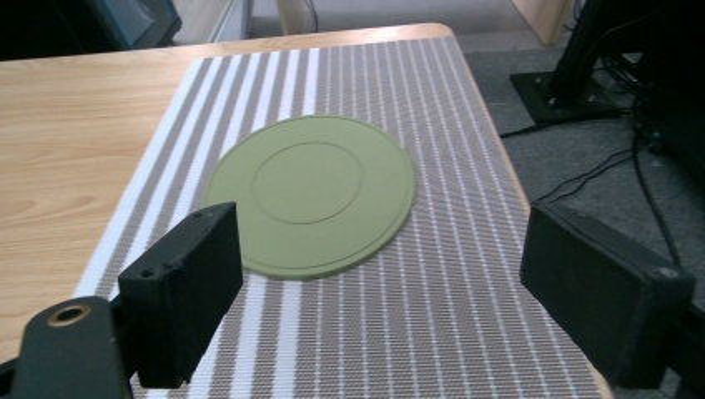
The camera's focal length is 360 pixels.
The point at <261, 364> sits 7.8 in from the camera.
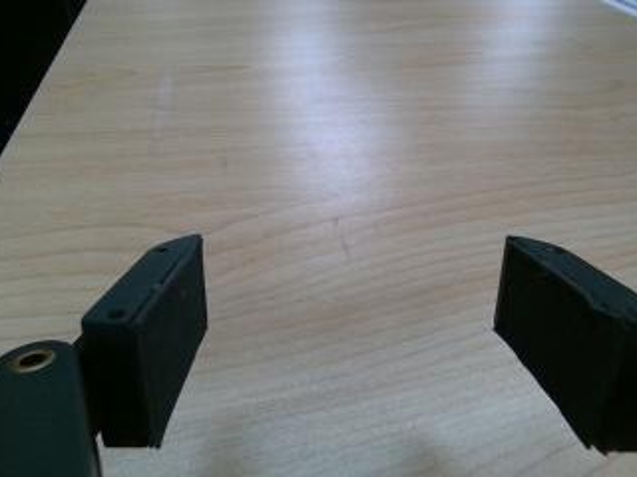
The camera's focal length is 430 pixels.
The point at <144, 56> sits 11.6 in from the camera.
